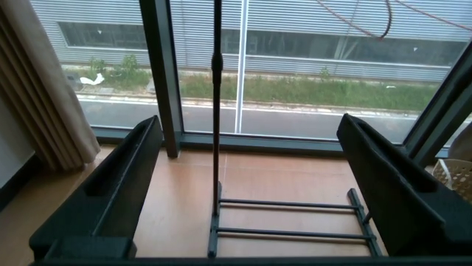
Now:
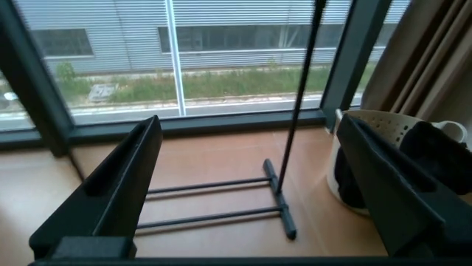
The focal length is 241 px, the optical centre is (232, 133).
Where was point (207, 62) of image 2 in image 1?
[259, 66]
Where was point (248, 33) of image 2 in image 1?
[305, 41]
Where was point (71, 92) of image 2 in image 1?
[133, 82]
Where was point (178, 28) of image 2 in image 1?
[236, 31]
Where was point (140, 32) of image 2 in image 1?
[200, 32]
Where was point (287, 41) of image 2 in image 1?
[343, 53]
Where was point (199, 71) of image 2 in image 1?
[250, 74]
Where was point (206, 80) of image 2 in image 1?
[256, 83]
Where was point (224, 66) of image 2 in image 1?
[275, 72]
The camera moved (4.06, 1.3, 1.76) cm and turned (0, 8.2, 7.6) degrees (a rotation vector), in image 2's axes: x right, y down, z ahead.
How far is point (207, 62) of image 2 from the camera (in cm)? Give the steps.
Same point in image 1: (259, 66)
Lens distortion: small
With the camera's turn undone = (259, 66) rotated by (0, -8.2, -7.6) degrees = (215, 66)
Disparity in x = 215 - 207 = 8 px, too small to triangulate
Depth ≈ 113.9 cm
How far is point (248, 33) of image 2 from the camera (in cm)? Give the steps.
Same point in image 1: (305, 41)
Lens distortion: small
With the camera's turn undone = (305, 41) rotated by (0, -8.2, -7.6) degrees = (256, 37)
Disparity in x = 256 - 248 = 8 px, too small to triangulate
Depth ≈ 108.0 cm
